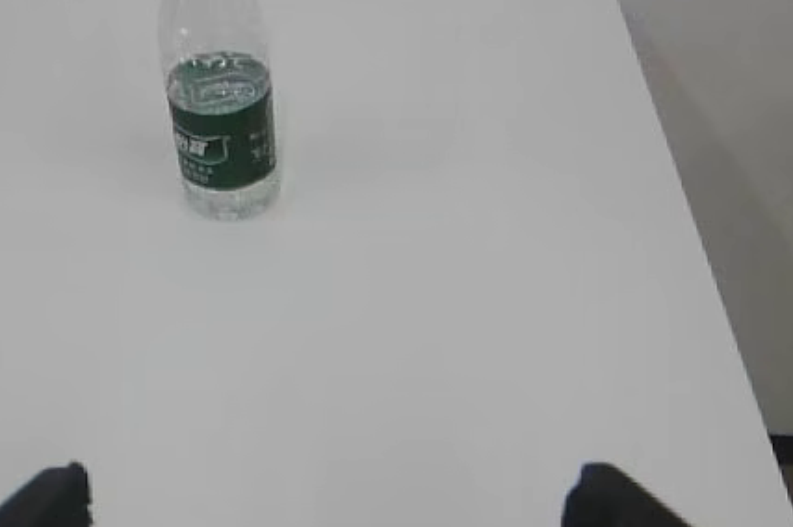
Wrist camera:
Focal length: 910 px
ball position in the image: Ball not found
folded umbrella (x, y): Can't see any folded umbrella
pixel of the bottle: (220, 97)
